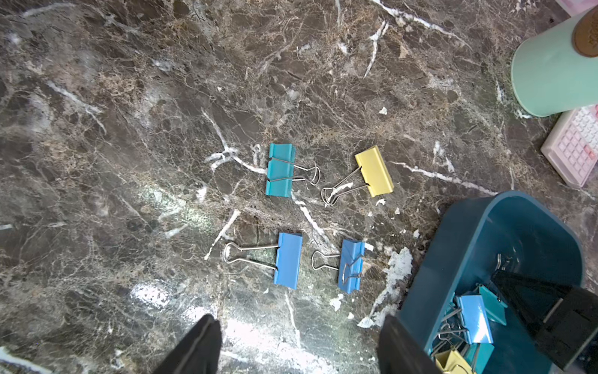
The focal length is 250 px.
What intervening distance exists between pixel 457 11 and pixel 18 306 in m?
0.559

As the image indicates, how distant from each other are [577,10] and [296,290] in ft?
1.844

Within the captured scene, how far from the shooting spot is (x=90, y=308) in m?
0.229

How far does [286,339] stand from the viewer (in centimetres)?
27.3

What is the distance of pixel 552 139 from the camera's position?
35.1 centimetres

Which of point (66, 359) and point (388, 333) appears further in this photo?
point (66, 359)

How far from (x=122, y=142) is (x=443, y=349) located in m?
0.411

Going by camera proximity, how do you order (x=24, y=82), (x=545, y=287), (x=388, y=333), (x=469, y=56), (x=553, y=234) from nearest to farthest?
(x=388, y=333), (x=24, y=82), (x=545, y=287), (x=553, y=234), (x=469, y=56)

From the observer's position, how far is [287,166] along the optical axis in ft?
0.833

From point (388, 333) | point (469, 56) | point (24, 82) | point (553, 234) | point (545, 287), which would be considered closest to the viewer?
point (388, 333)

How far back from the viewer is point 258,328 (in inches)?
10.46

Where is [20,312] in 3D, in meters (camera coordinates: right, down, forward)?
(-0.241, 0.101, 0.217)

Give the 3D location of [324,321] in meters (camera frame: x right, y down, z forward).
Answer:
(0.028, 0.141, 0.283)

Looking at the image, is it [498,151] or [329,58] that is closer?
[329,58]

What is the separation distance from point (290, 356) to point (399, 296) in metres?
0.143

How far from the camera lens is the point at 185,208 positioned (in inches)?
9.79

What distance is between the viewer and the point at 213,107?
0.837ft

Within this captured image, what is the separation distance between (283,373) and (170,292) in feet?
0.476

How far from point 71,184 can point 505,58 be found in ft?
1.741

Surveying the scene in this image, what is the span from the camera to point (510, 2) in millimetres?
350

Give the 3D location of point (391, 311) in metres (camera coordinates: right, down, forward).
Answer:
(0.111, 0.140, 0.304)

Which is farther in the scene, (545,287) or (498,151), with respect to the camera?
(498,151)

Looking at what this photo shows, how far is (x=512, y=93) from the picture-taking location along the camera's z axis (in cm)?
35.0
